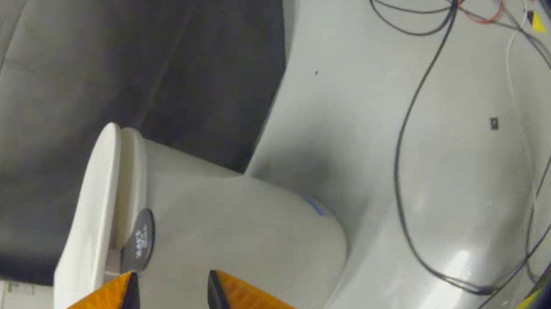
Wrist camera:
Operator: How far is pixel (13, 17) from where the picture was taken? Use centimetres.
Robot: Roughly 27.7 cm
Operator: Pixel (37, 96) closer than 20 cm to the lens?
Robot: No
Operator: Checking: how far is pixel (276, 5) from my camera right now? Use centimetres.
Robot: Roughly 58.8 cm
